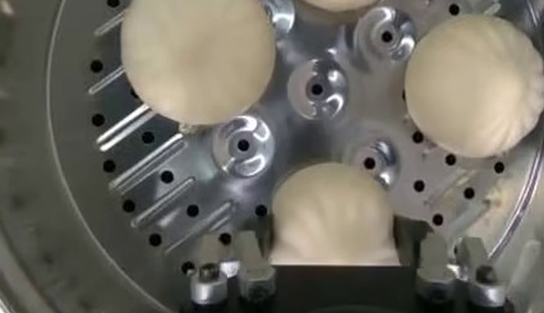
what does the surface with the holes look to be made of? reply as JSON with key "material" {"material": "metal"}
Tell me which of pixel column 475, row 51 and pixel column 113, row 175 sits nearer to the lens. pixel column 475, row 51
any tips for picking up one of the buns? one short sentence Grip it gently from the sides so the soft dough doesn't get squashed or torn.
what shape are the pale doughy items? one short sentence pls They are rounded, like slightly flattened balls.
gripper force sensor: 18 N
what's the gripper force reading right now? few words 18 N
Tell me how far into the scene the perforated tray located at column 318, row 88 sits, measured from the camera. [inches] 9 in
